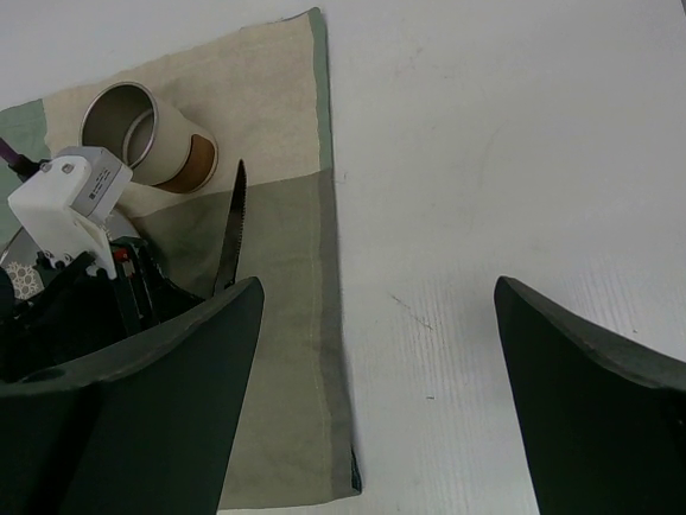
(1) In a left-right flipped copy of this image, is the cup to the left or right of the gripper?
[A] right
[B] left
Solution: A
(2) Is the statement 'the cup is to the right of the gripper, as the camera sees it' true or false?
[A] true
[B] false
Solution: B
